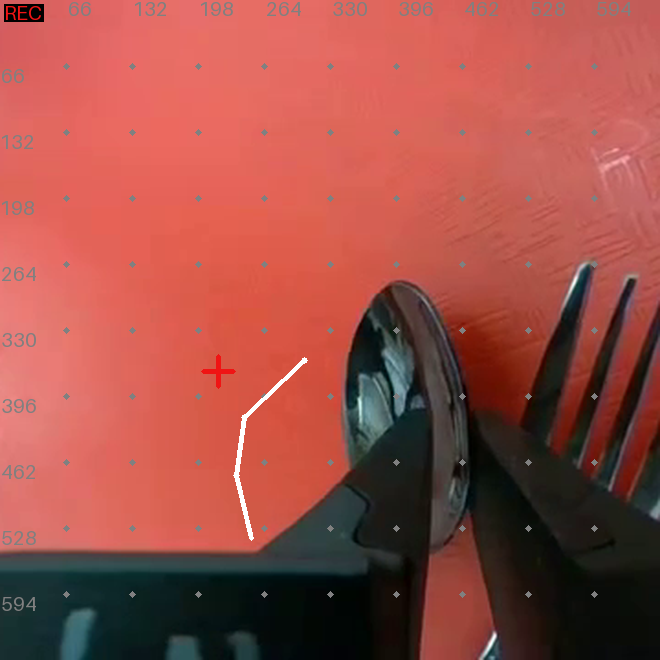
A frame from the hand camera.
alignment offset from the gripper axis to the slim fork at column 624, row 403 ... right by 3.0 cm / up by 0.8 cm
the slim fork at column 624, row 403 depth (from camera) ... 10.3 cm
